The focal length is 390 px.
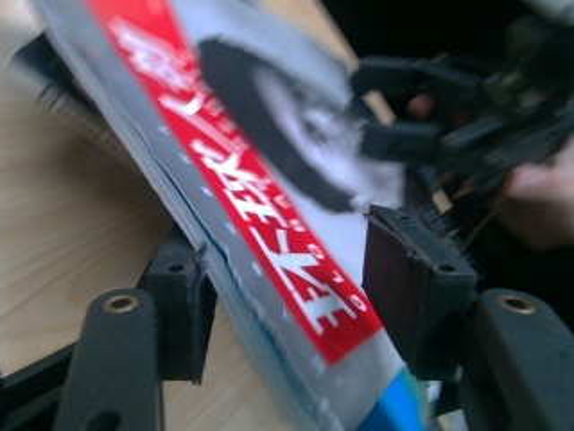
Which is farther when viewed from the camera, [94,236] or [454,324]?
[94,236]

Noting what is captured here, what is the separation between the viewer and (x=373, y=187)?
0.746ft

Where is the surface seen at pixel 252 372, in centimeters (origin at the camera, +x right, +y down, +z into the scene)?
(-1.7, 7.7, 19.0)

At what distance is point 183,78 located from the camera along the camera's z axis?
149 millimetres

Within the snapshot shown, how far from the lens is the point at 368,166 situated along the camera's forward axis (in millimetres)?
239

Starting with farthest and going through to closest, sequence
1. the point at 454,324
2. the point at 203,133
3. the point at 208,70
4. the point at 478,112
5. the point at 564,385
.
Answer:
the point at 478,112 > the point at 208,70 > the point at 203,133 > the point at 454,324 > the point at 564,385

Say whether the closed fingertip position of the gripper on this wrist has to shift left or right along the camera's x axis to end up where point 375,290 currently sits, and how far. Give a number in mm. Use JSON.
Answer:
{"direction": "right", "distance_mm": 23}

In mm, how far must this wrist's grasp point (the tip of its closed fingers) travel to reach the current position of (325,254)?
42

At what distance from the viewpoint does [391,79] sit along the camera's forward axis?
29.5 centimetres

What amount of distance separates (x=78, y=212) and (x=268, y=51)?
138 mm

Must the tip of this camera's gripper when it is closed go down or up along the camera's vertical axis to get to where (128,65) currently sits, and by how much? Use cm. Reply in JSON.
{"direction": "up", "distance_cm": 5.8}

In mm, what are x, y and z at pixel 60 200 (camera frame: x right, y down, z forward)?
(-94, -6, 152)

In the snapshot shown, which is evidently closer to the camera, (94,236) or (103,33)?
(103,33)

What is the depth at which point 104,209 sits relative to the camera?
0.545ft

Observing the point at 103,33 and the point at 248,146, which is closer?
the point at 103,33

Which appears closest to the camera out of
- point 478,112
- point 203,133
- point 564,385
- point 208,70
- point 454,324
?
point 564,385

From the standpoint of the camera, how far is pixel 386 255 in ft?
0.31

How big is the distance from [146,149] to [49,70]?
41 millimetres

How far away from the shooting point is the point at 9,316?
122 mm

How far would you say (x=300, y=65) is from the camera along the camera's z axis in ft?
0.81

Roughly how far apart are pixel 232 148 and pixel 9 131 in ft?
0.30

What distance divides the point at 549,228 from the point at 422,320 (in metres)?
0.27

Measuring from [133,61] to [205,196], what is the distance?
0.183 feet

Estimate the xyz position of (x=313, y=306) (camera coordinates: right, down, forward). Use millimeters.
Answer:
(8, 29, 128)

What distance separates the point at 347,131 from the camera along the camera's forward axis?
246 mm

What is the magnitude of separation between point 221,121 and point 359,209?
0.277ft

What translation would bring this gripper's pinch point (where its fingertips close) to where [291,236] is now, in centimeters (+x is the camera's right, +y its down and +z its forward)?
(0.2, 0.0, 2.9)
